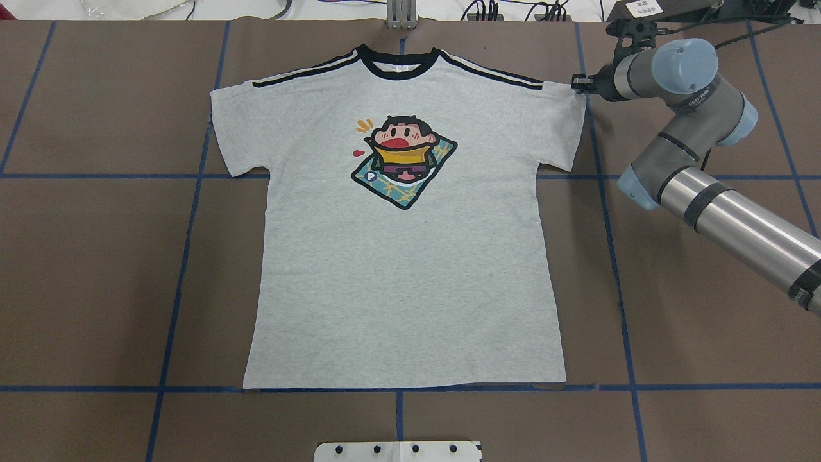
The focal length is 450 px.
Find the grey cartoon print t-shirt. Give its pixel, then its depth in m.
(403, 242), 0.845 m
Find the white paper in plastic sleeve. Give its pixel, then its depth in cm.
(101, 9), 116.2 cm
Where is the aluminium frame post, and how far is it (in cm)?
(400, 14), 99.7 cm
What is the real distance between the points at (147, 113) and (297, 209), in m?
0.399
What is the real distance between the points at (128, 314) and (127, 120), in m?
0.415
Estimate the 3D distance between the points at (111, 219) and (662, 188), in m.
0.978
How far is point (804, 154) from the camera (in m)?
0.930
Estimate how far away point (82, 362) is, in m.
0.763
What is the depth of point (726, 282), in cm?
82.5
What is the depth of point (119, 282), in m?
0.816
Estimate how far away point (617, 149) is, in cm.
92.9
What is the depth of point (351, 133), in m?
0.930
